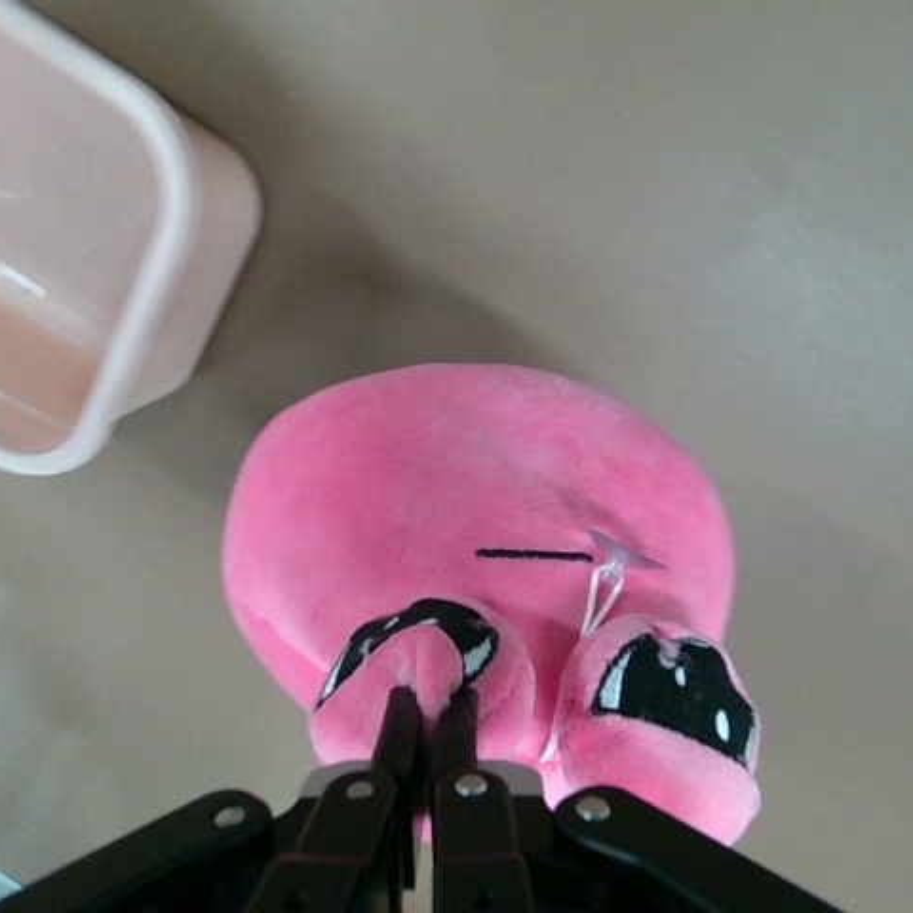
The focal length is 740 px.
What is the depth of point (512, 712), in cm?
16.1
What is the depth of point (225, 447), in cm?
55.9
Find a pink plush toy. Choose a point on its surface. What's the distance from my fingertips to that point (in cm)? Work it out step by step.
Where the fingertips would meet: at (433, 727), depth ~ 16.4 cm
Pink plush toy: at (446, 527), depth ~ 20.7 cm
Forward = object depth - fingertip depth = 20.7 - 16.4 = 4.3 cm
Right of the fingertips ~ 0.1 cm
Down from the fingertips ~ -4.1 cm
Straight-line distance = sqrt(forward**2 + right**2 + down**2) = sqrt(4.3**2 + 0.1**2 + (-4.1)**2) = 5.9 cm
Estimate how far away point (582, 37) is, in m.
0.439
